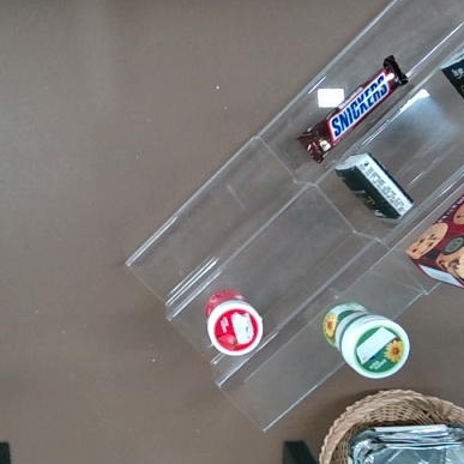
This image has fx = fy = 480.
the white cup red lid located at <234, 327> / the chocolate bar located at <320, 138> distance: 22.8 cm
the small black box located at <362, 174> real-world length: 7.9 cm
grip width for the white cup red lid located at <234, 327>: 4.8 cm
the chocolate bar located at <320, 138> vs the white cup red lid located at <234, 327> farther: the chocolate bar
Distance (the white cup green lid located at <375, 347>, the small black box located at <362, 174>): 17.5 cm
